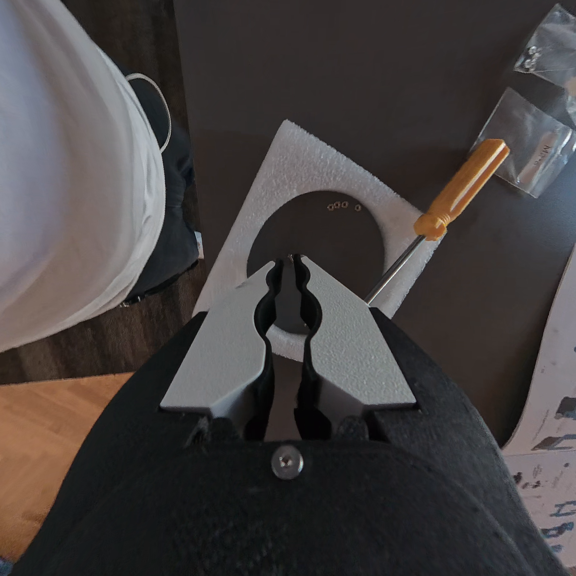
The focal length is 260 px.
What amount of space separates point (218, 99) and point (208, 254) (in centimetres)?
8.2

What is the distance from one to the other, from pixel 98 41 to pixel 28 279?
1281mm

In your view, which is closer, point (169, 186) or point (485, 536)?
point (485, 536)

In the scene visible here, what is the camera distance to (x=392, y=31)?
132 mm

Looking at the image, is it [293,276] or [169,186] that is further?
[169,186]

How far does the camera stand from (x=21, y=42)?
4.93 inches

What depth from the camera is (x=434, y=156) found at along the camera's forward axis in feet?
0.508

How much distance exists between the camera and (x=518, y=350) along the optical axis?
0.214 meters

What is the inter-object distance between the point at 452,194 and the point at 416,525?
0.151 m

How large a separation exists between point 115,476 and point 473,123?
0.735 ft

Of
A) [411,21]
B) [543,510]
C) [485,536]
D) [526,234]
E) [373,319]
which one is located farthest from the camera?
[543,510]

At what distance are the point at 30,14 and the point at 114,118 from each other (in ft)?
0.167

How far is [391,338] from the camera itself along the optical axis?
0.083 metres

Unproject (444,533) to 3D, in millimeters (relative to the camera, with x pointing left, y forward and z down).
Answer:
(-25, 42, 39)

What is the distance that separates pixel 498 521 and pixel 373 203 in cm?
13.6

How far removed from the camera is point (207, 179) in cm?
14.3

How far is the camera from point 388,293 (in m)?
0.165

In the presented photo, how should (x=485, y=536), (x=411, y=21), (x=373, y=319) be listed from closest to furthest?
(x=485, y=536), (x=373, y=319), (x=411, y=21)

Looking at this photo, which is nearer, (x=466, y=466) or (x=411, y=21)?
(x=466, y=466)

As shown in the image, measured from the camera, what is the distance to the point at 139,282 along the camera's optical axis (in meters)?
0.352

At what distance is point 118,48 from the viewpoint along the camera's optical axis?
932mm

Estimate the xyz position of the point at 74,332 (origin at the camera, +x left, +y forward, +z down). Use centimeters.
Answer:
(101.7, 123.9, 20.6)

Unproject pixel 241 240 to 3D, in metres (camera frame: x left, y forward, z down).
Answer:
(0.026, 0.140, -0.027)
